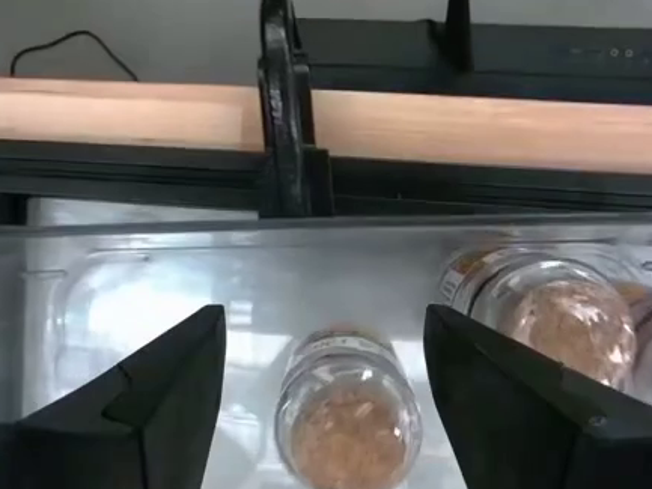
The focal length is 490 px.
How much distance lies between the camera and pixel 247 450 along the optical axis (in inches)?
7.50

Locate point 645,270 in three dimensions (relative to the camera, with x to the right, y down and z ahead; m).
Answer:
(0.112, 0.009, 0.181)

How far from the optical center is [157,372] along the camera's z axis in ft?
0.229

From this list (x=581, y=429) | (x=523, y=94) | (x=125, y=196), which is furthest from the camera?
(x=523, y=94)

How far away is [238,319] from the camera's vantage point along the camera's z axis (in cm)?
18.8

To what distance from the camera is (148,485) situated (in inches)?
2.33

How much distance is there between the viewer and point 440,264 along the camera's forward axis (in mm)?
184

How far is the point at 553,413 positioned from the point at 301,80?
0.119m

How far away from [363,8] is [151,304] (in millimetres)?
584

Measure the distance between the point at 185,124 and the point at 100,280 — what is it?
7.2cm

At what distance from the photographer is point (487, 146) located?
0.181 metres

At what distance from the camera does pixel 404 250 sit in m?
0.184

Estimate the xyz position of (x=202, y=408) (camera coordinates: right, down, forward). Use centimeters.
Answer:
(-2.1, 2.8, 8.3)

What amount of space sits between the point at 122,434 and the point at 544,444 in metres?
0.055

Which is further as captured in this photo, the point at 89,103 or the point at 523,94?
the point at 523,94

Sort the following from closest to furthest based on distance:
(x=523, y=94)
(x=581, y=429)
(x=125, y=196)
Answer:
(x=581, y=429) < (x=125, y=196) < (x=523, y=94)

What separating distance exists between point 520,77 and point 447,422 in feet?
1.616

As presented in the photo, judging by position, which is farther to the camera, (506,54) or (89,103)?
(506,54)

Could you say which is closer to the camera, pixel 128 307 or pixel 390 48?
pixel 128 307

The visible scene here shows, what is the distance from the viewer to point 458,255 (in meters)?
0.182

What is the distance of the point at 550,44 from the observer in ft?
1.679

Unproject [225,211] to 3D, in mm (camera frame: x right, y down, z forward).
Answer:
(-39, -13, 185)

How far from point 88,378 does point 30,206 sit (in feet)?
0.242
